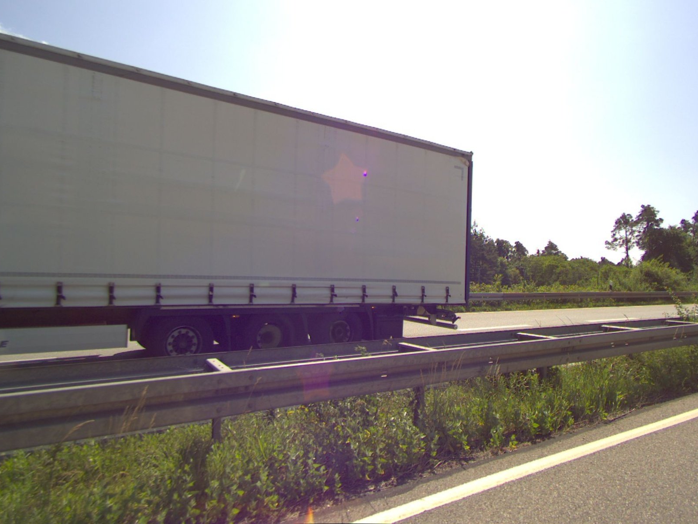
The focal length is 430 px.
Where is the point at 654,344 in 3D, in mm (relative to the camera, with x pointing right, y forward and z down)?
(4355, 6126, 1127)

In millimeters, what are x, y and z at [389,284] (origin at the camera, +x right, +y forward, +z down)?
(756, 8016, 391)

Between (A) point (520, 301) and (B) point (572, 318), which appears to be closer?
(B) point (572, 318)

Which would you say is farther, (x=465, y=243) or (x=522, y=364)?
(x=465, y=243)

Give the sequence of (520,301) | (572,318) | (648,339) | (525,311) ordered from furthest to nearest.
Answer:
(520,301) → (525,311) → (572,318) → (648,339)

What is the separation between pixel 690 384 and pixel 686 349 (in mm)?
956

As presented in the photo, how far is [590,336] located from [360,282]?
370 centimetres

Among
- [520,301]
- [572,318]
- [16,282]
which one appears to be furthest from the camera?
[520,301]

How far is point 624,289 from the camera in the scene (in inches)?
923

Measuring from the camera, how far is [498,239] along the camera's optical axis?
9587 millimetres

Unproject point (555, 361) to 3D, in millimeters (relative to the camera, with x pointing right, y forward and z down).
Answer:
(2343, 4865, 1078)

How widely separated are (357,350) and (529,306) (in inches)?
652

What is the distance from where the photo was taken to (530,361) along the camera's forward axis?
468 cm

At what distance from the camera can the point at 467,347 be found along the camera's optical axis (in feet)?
16.9

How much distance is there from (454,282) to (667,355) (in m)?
3.70

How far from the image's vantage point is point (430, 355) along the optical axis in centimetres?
415

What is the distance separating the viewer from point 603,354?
548 centimetres

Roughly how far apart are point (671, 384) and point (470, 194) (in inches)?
187

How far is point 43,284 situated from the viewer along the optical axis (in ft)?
16.8

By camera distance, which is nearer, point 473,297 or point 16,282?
point 16,282

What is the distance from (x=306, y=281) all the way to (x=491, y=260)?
4556 millimetres

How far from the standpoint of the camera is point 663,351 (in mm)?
6393

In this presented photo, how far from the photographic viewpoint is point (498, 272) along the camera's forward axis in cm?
958
